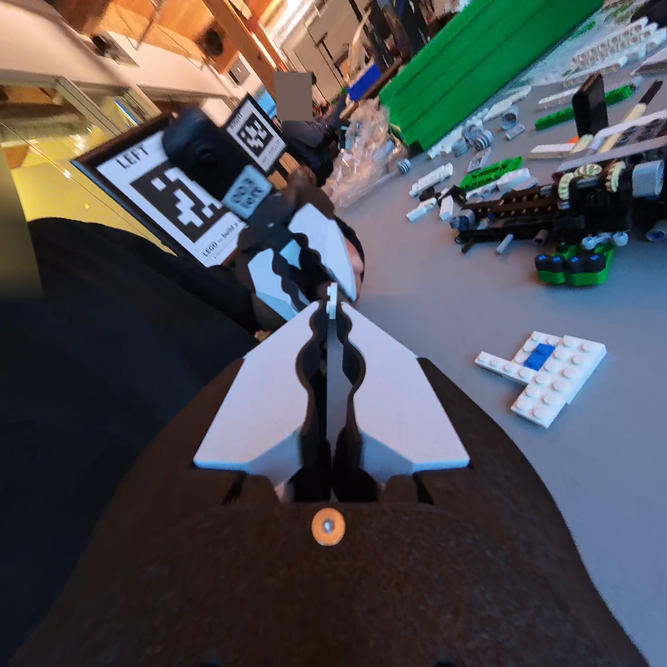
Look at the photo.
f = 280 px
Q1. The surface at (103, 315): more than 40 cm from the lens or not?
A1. nope

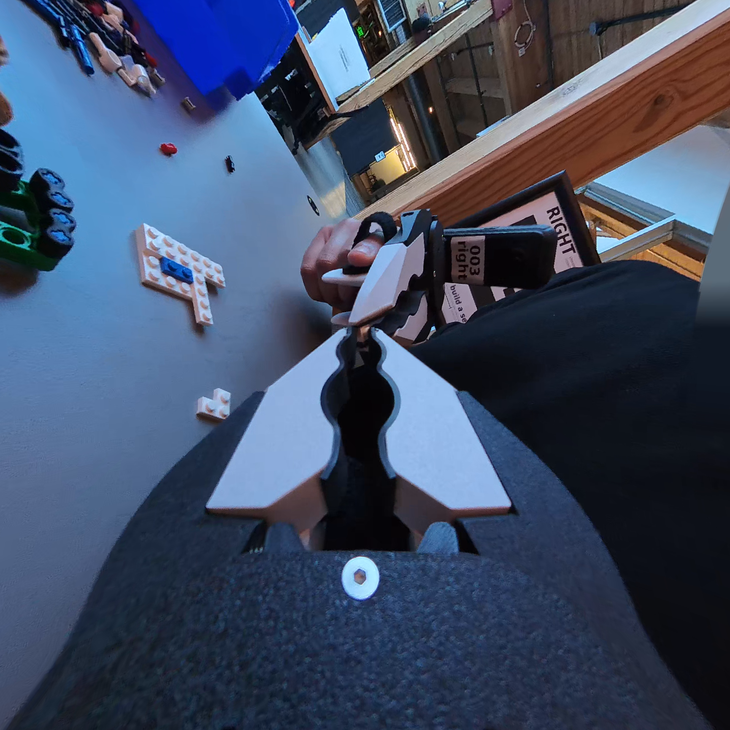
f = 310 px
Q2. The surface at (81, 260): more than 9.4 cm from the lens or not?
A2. yep

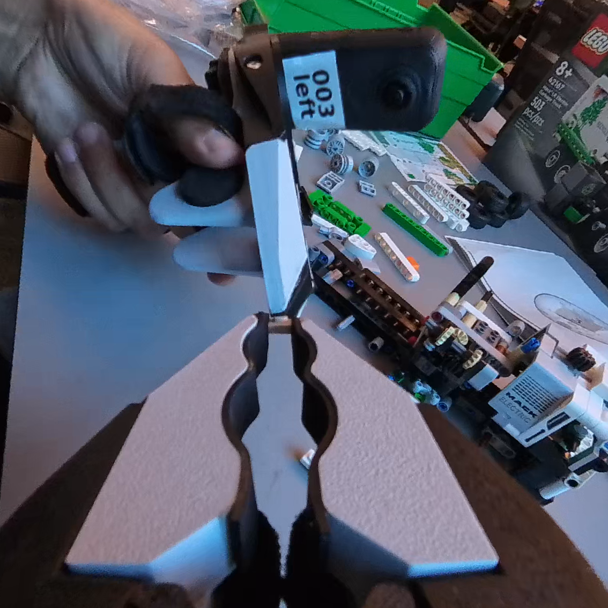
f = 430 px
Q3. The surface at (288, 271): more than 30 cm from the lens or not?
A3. nope

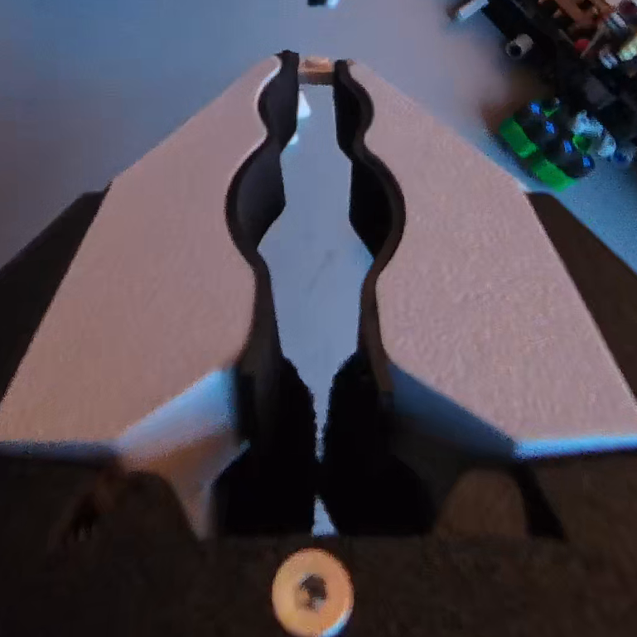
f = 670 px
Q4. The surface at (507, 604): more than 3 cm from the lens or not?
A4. yep

